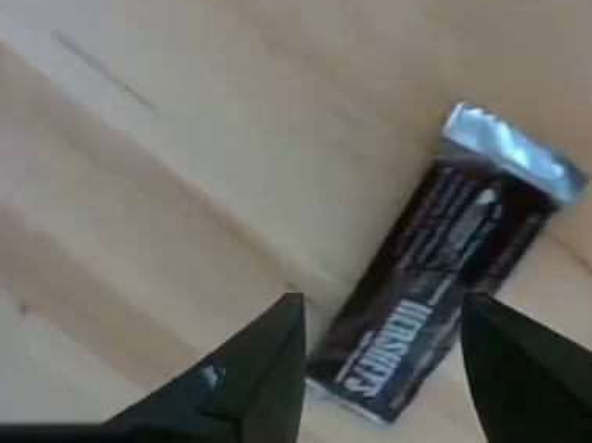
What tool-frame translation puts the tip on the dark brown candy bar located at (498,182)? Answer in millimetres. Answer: Right by 21 mm / up by 28 mm / forward by 9 mm.
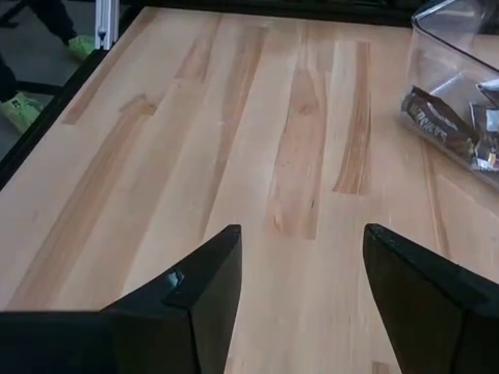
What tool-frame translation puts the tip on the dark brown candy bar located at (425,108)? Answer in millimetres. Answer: Right by 126 mm / up by 11 mm / forward by 228 mm.
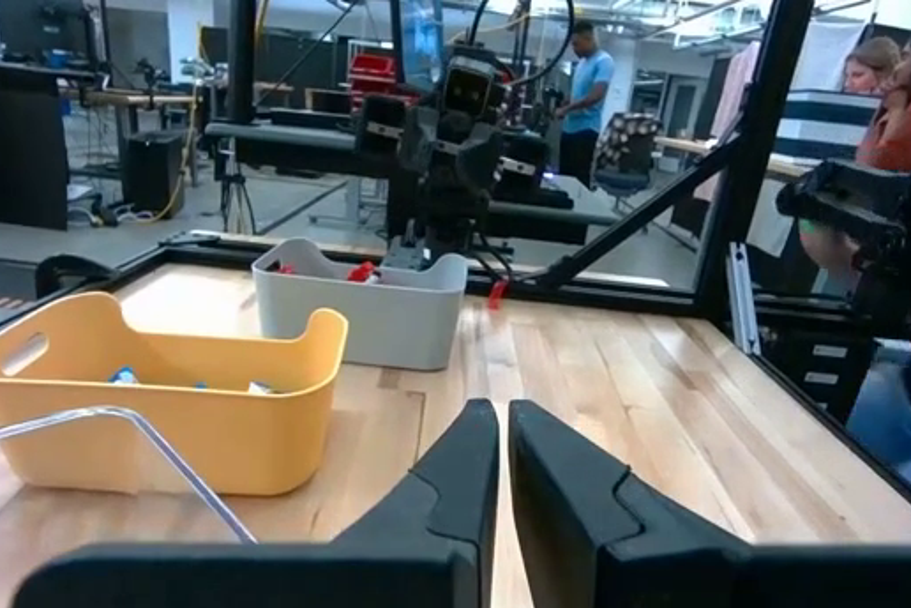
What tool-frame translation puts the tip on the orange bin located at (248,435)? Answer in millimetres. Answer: Left by 124 mm / down by 112 mm / forward by 181 mm.
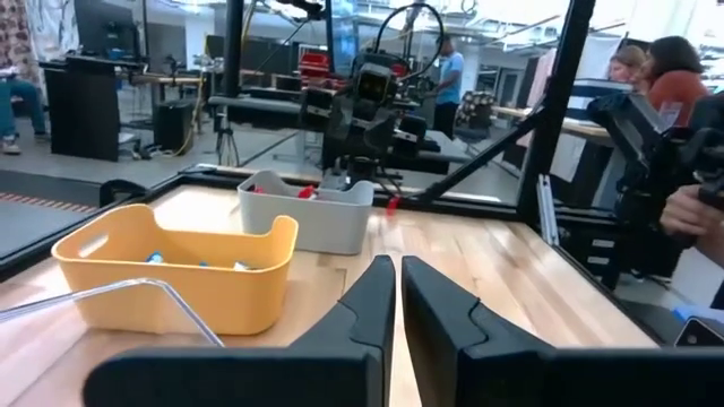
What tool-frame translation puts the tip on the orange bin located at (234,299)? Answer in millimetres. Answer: Left by 126 mm / down by 131 mm / forward by 178 mm.
